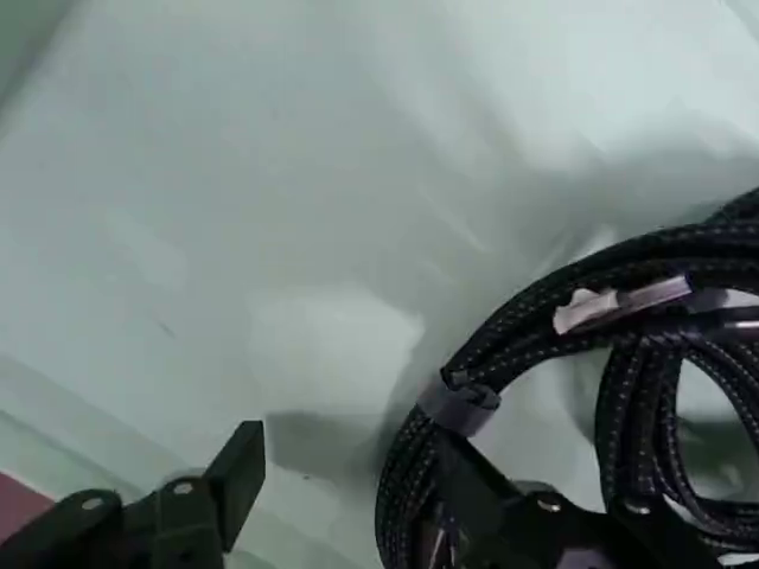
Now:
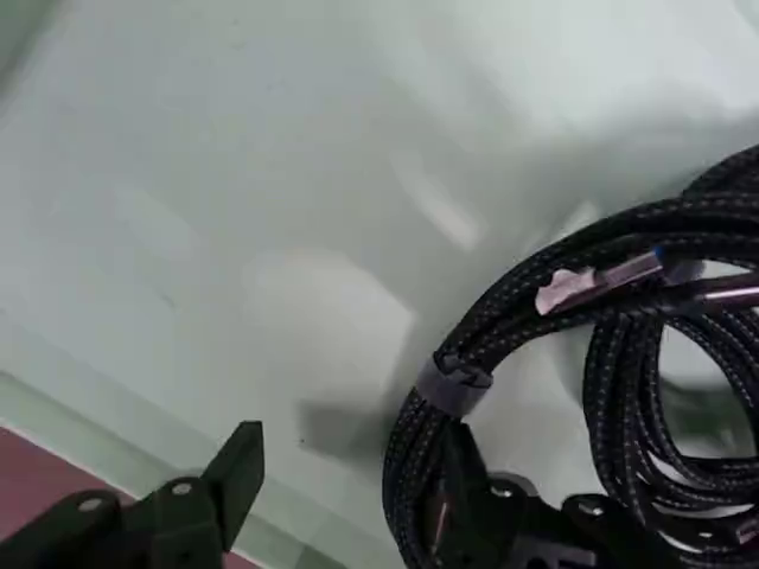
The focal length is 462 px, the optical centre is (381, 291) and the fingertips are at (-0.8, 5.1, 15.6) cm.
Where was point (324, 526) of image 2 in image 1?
[309, 553]
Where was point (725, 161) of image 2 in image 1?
[750, 194]
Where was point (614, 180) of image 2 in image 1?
[630, 208]
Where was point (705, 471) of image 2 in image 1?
[719, 513]
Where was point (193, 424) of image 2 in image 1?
[177, 452]
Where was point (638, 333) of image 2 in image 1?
[658, 362]
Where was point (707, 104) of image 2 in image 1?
[729, 136]
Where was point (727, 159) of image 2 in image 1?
[753, 192]
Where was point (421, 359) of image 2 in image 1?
[425, 377]
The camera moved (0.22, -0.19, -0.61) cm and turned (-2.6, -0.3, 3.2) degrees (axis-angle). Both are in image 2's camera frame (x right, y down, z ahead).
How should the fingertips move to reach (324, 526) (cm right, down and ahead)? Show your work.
Same point in image 1: (309, 553)
Lens distortion: small
Without the rotation = (309, 553) rotated by (2.6, 0.3, -3.2) degrees = (327, 529)
Disparity in x = 327 − 324 = 3 px, too small to triangulate
Estimated depth ≈ 18.6 cm
Right of the camera = (x − centre x) × depth / focal length = (324 − 381) × 18.6 / 462 = -2.3 cm
Down from the camera = (y − centre y) × depth / focal length = (526 − 291) × 18.6 / 462 = 9.5 cm
Offset = (right, down, depth) − fingertips = (-2.3, 9.5, 18.6) − (-0.8, 5.1, 15.6) = (-1.5, 4.4, 3.0) cm
Between the fingers? no
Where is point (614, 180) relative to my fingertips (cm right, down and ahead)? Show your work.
Same point in image 1: (630, 208)
Lens distortion: small
Without the rotation = (630, 208) rotated by (2.6, 0.3, -3.2) degrees = (630, 172)
Disparity in x = 630 − 614 = 16 px
Pixels from centre = 630 − 381 = 249 px
Depth = (focal length × move right − pixels from centre × move ahead) / disparity = (462 × 0.22 − 249 × (-0.61)) / 16 = (101.64 − (-151.89)) / 16 = 253.53 / 16 = 15.8 cm
Right of the camera = (x − centre x) × depth / focal length = (614 − 381) × 15.8 / 462 = 8.0 cm
Down from the camera = (y − centre y) × depth / focal length = (180 − 291) × 15.8 / 462 = -3.8 cm
Offset = (right, down, depth) − fingertips = (8.0, -3.8, 15.8) − (-0.8, 5.1, 15.6) = (8.8, -8.9, 0.2) cm
Between the fingers? no
